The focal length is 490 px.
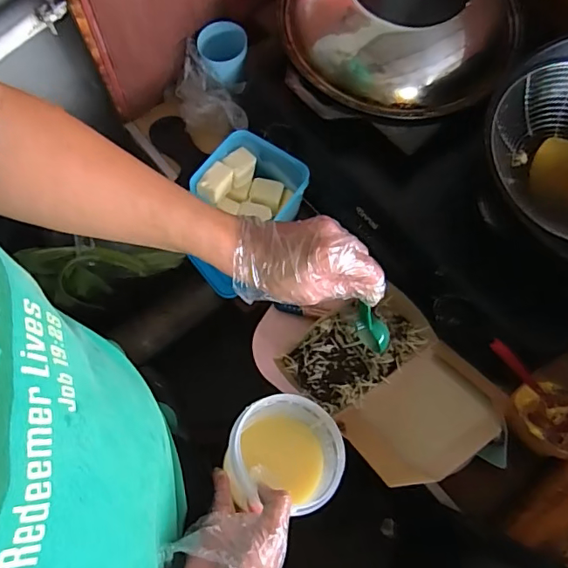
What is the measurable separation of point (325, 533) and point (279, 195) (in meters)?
1.092

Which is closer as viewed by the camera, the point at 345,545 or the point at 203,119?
the point at 203,119

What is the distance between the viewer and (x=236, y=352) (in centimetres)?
127.8

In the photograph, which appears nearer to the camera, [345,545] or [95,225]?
[95,225]

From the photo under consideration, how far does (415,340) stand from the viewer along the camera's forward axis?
2.270ft

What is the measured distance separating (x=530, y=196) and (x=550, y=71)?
155 millimetres

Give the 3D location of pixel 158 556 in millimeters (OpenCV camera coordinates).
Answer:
(-100, 216, 375)

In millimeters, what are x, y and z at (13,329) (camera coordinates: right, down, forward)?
(-143, 25, 253)

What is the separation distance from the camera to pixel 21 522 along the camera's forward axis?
0.796 ft

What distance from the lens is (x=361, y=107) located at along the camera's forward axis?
66.0 cm

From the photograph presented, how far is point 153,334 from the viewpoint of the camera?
1.261 m

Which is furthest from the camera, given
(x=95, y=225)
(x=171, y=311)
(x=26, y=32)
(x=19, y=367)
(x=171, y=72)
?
(x=171, y=311)

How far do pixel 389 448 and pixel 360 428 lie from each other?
0.140 feet

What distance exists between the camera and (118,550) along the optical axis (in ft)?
1.011

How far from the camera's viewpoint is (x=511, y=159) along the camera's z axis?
25.10 inches

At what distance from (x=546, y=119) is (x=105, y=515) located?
2.193 ft

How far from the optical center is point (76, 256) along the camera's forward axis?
885 mm

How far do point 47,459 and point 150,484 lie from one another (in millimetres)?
123

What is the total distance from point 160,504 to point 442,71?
623 mm

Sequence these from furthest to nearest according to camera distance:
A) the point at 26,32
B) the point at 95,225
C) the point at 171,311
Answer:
the point at 171,311 → the point at 26,32 → the point at 95,225

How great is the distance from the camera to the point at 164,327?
4.170 feet

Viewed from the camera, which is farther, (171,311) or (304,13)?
(171,311)

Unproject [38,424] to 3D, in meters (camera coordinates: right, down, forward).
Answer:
(-0.133, 0.077, 0.259)
